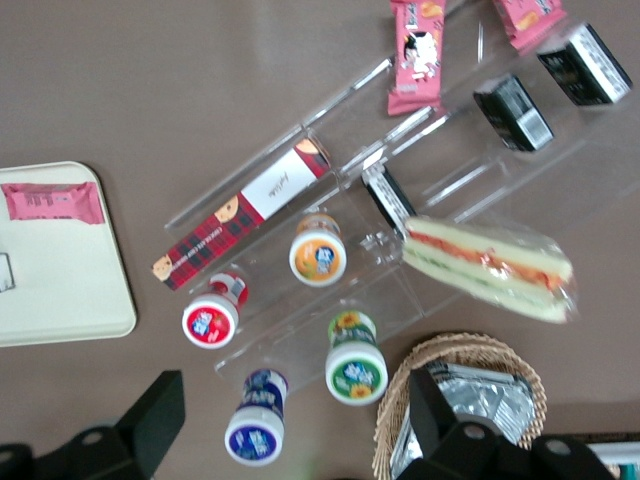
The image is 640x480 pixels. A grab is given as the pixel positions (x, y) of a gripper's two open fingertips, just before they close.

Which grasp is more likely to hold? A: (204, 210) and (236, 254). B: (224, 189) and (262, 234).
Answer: B

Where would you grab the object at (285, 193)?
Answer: [[224, 192], [259, 233]]

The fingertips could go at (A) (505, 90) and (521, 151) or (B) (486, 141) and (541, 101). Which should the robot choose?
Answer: B

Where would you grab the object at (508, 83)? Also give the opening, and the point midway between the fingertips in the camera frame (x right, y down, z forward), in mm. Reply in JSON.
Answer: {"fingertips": [[492, 71], [525, 154]], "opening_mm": 90, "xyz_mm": [185, -126, 381]}

